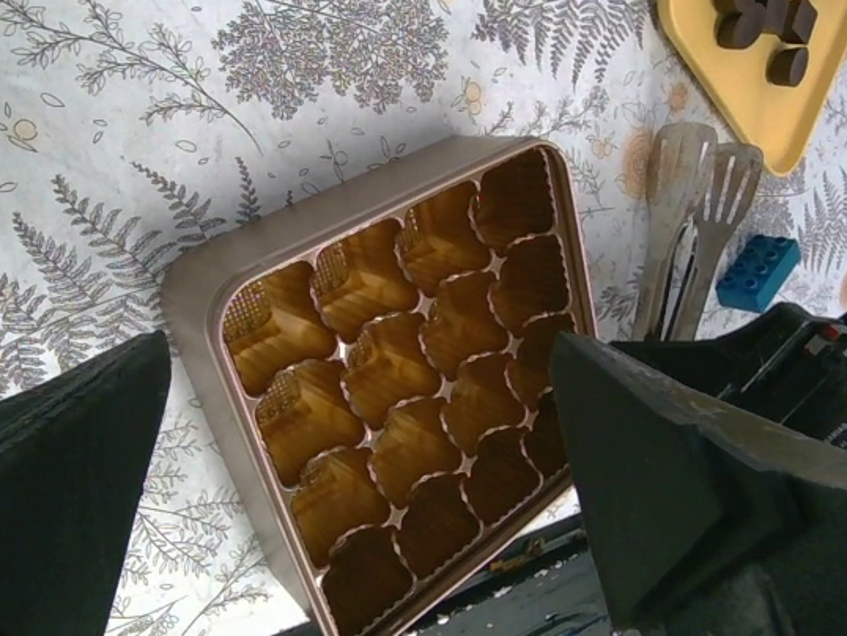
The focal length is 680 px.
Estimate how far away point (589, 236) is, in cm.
42.1
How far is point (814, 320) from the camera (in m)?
0.339
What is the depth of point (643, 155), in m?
0.437
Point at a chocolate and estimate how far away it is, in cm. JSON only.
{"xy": [787, 65], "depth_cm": 49.3}
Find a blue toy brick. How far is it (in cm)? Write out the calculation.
Location: (759, 269)
Opposite edges: (734, 307), (781, 238)
Size in the image = √((781 - 734)² + (307 - 238)²) = 83 px
Real size ≈ 6.6 cm
Depth = focal length × real size / size in the image = 680 × 6.6 / 83 = 54.1 cm
